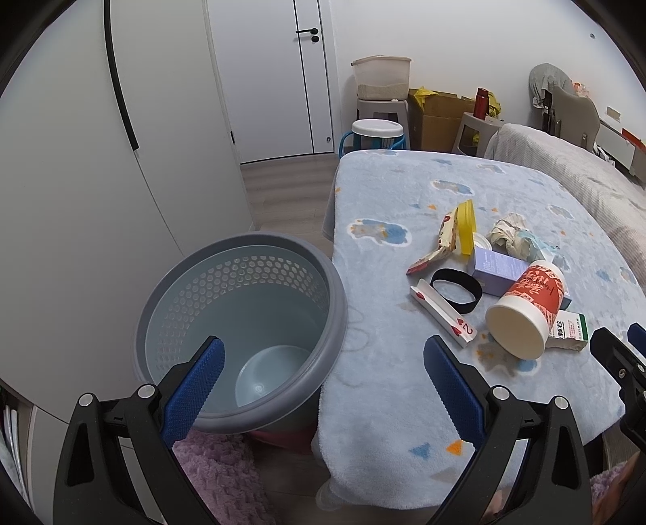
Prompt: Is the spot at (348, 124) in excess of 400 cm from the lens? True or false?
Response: False.

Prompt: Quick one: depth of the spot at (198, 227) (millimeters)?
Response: 678 mm.

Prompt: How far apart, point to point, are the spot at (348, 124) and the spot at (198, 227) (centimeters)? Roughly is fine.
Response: 144 cm.

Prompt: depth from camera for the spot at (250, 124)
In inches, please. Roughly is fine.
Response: 63 in.

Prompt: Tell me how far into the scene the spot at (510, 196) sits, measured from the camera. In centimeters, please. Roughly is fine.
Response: 40 cm.

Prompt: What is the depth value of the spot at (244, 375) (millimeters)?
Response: 454 mm.

